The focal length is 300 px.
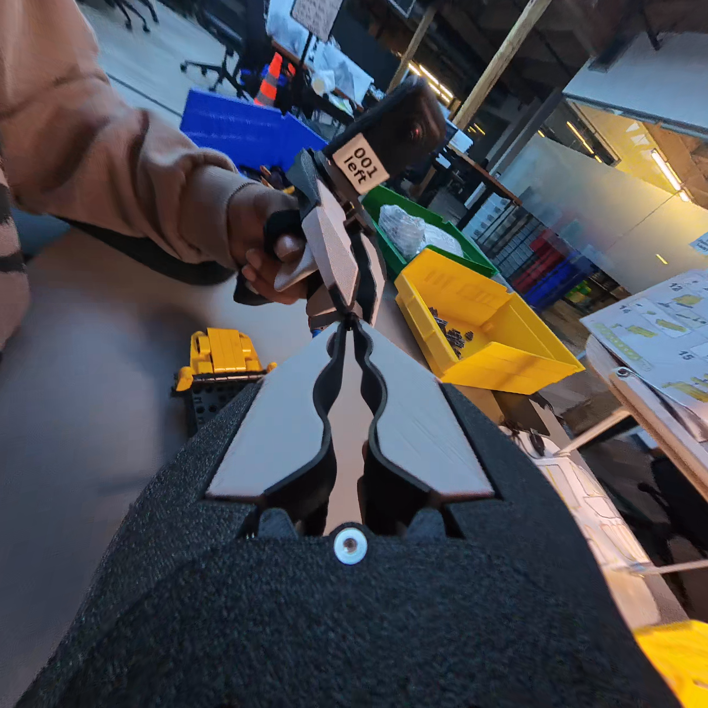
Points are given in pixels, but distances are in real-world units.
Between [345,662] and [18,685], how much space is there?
0.182 metres

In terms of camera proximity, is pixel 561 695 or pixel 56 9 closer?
pixel 561 695

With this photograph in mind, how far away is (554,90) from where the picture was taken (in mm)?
4983

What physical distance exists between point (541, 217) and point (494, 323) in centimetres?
519.5

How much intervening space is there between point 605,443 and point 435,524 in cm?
333.0

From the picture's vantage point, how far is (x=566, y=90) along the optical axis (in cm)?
472.7

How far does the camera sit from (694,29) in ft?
11.211

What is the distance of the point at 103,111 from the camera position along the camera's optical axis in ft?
0.817

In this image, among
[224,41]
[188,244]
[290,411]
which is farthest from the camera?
[224,41]

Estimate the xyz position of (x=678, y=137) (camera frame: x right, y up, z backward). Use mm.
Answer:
(3813, 2544, -3488)

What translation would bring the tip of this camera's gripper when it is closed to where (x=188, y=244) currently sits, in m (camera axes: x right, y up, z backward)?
(-0.154, 0.088, -0.124)

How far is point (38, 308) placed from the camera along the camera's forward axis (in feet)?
0.713

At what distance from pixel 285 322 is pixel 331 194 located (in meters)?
0.177

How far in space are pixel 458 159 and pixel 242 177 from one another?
3940mm

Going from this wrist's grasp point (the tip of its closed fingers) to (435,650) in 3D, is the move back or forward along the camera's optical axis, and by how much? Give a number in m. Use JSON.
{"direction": "back", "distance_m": 0.112}

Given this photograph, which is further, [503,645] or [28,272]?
[28,272]

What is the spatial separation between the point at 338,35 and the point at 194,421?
714.6 centimetres

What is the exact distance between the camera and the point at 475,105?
15.080 feet

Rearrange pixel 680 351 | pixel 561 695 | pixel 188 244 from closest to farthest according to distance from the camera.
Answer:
pixel 561 695 < pixel 188 244 < pixel 680 351

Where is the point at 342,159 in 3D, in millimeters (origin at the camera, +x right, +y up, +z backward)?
(-9, 153, -234)

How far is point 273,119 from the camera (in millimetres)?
565

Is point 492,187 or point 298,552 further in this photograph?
point 492,187

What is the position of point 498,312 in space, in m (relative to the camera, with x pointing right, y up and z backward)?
(0.318, 0.092, -0.655)

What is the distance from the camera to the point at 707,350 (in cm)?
29.9

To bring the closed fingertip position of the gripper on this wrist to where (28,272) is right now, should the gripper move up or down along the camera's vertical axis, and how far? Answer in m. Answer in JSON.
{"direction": "up", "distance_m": 0.049}

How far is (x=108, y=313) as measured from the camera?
242mm

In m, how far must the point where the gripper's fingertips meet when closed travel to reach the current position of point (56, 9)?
0.334
